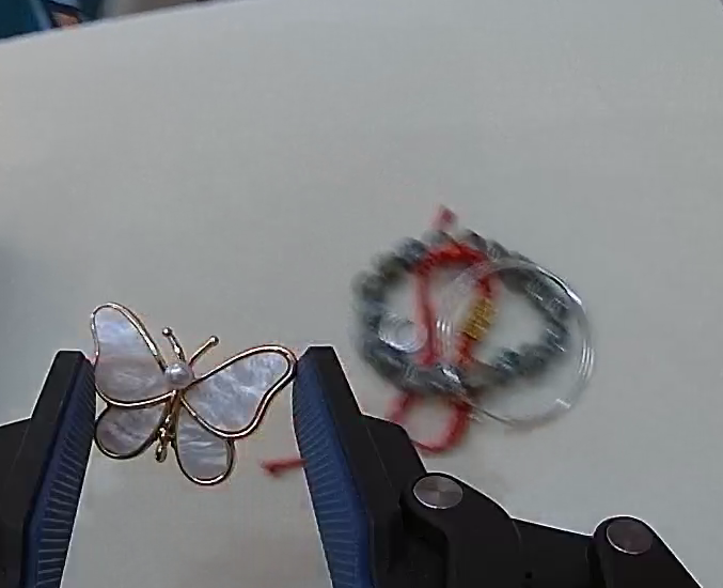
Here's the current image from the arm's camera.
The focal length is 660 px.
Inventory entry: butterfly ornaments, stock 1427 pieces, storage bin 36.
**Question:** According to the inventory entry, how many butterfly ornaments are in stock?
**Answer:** 1427 pieces

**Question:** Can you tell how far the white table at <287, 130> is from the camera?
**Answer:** 0.257 metres

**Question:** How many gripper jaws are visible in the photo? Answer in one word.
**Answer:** Two

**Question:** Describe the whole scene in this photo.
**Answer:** A gripper with dark jaws and blue ridged inner pads has a gold-edged butterfly ornament with pearly white panels between its jaws. Beside it on a plain white surface lies a blurry pile of jewelry, including a dark beaded bracelet, a red cord with a gold-coloured piece, and a clear ring-shaped band.

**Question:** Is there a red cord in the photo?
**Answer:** Yes, there is.

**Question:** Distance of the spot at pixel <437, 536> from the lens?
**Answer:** 0.080 metres

